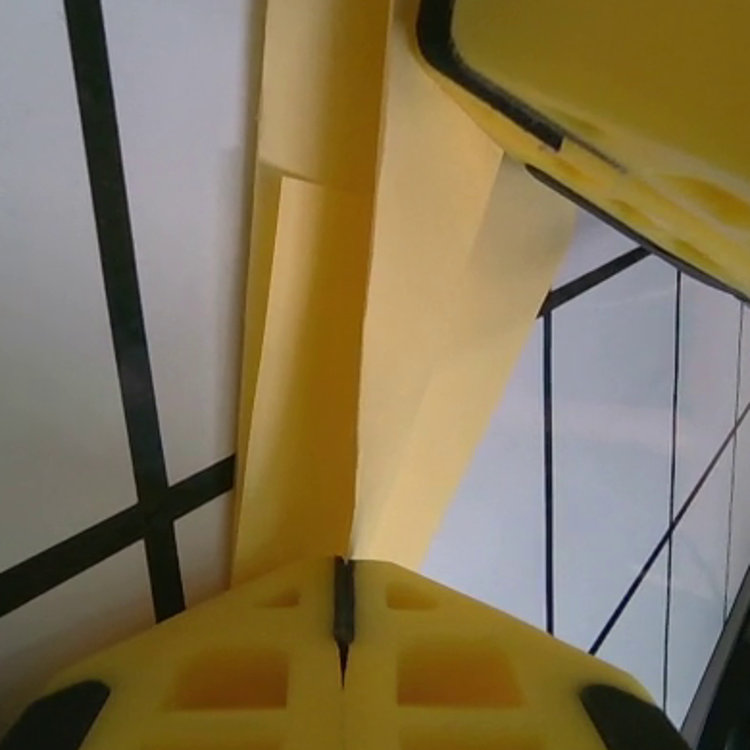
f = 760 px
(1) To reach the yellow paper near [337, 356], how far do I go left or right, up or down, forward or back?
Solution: 0.1 cm to the left, 2.6 cm up and 1.4 cm forward
